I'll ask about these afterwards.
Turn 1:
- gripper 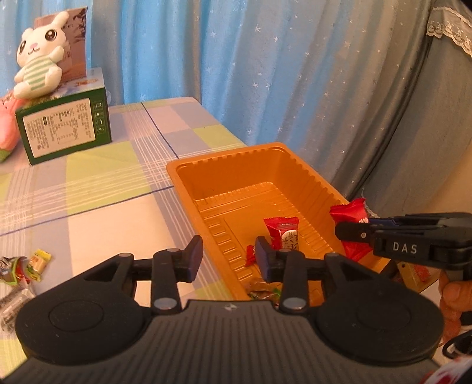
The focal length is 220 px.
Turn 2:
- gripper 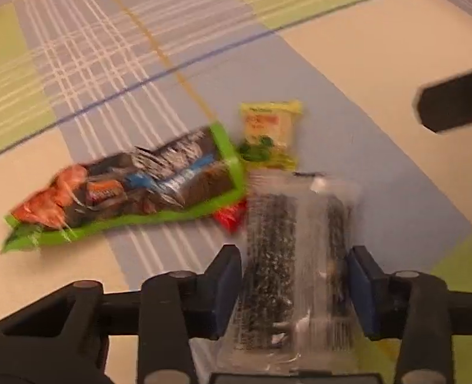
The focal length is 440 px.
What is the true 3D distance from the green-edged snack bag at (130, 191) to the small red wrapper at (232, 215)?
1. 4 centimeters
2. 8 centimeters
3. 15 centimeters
1
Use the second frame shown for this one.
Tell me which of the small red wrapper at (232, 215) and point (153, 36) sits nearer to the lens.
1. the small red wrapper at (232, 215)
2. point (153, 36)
1
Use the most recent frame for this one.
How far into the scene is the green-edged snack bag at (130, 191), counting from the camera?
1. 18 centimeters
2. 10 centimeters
1
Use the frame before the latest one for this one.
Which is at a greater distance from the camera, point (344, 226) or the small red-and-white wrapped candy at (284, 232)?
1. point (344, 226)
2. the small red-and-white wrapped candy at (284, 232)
2
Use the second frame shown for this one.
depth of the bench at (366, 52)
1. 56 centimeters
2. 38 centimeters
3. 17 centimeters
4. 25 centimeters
4
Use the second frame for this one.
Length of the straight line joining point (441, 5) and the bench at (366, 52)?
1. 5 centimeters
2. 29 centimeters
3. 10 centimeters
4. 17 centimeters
3
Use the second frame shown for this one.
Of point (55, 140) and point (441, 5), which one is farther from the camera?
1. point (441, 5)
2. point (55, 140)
1
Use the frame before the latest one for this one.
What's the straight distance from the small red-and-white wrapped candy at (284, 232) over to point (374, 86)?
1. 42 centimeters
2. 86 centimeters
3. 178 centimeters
2
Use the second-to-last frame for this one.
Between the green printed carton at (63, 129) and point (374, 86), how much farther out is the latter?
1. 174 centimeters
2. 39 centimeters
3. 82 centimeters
2
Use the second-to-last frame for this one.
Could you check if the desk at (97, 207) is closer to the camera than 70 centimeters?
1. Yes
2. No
1
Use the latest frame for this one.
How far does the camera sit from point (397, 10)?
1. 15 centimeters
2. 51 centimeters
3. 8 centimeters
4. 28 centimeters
4
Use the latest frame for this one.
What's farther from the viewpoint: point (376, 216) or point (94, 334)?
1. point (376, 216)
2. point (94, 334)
1
